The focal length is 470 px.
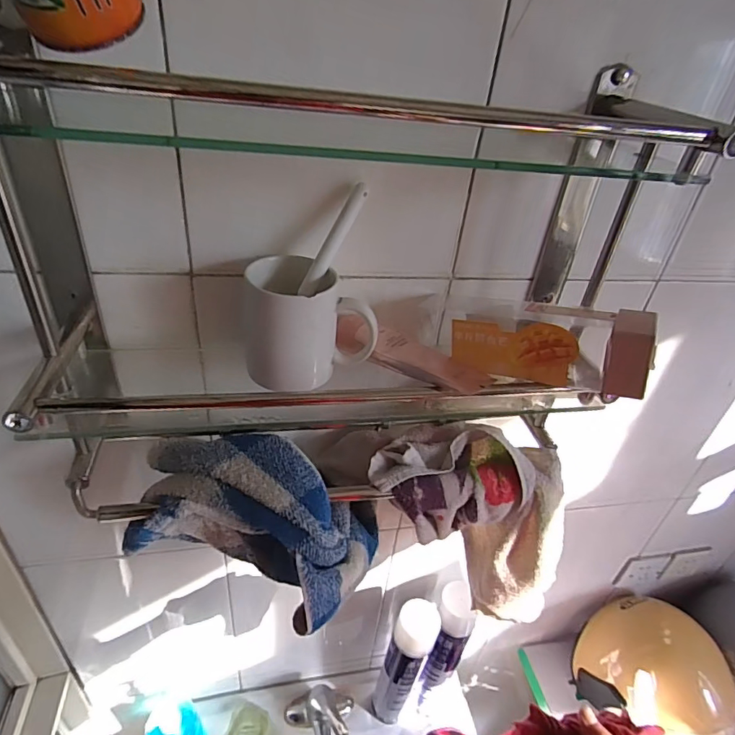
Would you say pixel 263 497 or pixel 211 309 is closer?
pixel 263 497

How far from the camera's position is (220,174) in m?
0.389

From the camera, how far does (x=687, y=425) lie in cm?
74.4

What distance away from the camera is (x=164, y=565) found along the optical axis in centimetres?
115.0

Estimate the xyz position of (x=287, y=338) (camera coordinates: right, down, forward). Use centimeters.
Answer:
(-6.7, -2.4, 39.4)

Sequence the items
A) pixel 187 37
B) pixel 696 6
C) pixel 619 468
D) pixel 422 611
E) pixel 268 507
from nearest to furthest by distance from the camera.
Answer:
pixel 187 37 < pixel 268 507 < pixel 422 611 < pixel 619 468 < pixel 696 6

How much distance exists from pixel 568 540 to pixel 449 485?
603mm

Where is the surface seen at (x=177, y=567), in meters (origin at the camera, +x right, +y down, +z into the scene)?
(-0.465, 0.491, 1.159)

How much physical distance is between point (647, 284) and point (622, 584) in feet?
2.187

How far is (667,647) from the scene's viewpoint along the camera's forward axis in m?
0.843

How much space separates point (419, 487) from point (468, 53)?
0.382 metres

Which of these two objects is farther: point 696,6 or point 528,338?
point 696,6

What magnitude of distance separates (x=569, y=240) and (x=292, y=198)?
27.7 centimetres

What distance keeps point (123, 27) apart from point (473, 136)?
0.894 ft

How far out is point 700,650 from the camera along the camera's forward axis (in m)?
0.838

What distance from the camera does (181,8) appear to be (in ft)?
1.066

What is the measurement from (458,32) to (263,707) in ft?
3.439

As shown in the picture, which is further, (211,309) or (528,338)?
(211,309)

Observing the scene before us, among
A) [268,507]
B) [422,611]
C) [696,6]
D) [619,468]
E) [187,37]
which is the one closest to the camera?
[187,37]

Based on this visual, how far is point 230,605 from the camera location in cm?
75.9

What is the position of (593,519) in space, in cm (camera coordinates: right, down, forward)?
(42.7, 28.8, 89.5)

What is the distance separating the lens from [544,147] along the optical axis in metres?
0.423

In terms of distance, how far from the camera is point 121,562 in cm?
108.0
